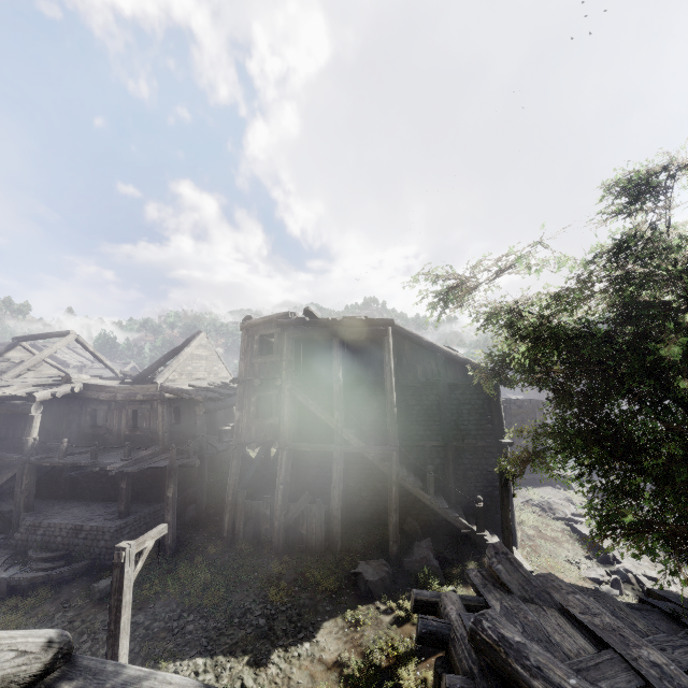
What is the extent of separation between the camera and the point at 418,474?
53.2 ft

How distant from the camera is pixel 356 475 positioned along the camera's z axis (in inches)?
650

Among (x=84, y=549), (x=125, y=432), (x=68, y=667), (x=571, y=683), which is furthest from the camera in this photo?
(x=125, y=432)

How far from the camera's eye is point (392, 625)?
10.8m

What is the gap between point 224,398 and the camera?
62.9ft

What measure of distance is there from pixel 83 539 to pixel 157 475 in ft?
12.0

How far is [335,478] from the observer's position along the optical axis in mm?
14406

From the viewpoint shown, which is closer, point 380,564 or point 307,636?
point 307,636

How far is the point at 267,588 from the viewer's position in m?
12.2

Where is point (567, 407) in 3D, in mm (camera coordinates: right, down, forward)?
(6180, 1772, 9531)

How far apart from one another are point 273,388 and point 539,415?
805 inches

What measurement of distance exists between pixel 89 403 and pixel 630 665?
21.4 m

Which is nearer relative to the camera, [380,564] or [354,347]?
[380,564]

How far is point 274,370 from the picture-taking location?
15773 millimetres

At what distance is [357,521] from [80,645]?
33.9ft

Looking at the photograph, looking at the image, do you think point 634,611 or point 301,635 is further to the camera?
point 301,635

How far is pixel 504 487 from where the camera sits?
40.1 ft

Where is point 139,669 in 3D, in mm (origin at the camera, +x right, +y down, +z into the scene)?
(-1987, 3155, 3338)

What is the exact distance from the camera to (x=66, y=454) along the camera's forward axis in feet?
49.9

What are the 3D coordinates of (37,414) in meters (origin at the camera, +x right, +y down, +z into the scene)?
(-13.98, 3.21, 15.67)

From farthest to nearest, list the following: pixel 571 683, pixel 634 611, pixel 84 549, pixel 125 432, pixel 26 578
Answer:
1. pixel 125 432
2. pixel 84 549
3. pixel 26 578
4. pixel 634 611
5. pixel 571 683

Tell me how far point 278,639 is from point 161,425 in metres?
10.7

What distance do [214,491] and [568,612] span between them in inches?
654
